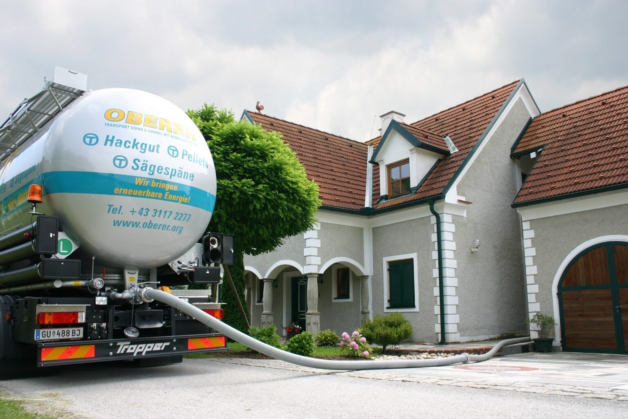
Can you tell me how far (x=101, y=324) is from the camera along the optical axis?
7.25m

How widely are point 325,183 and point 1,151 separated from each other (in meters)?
9.14

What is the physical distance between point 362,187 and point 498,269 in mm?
4943

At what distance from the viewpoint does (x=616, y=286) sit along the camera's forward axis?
12.6 meters

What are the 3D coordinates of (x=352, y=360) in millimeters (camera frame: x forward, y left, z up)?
(9273, -653, -2547)

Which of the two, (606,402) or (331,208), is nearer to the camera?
(606,402)

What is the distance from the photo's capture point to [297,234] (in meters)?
12.3

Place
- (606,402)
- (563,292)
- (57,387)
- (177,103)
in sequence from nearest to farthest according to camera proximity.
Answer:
(606,402), (57,387), (177,103), (563,292)

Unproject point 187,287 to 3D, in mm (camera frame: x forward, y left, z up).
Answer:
(10406, 2400, -1470)

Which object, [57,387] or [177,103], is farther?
[177,103]

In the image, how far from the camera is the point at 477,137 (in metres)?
15.9

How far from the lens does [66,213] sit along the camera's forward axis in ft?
22.9

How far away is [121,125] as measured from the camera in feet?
23.8

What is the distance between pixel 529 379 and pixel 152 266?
5448 millimetres

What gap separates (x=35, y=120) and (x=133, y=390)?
5136 millimetres

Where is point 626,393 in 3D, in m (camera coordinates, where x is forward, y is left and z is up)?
(6.21, -3.54, -2.08)

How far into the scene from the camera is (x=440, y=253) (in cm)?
1468

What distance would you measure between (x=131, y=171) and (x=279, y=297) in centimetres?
1299

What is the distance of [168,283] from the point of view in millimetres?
8672

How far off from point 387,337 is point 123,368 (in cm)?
544

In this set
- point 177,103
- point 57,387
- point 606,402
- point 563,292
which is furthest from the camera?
point 563,292

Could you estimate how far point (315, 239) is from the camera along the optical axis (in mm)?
15633
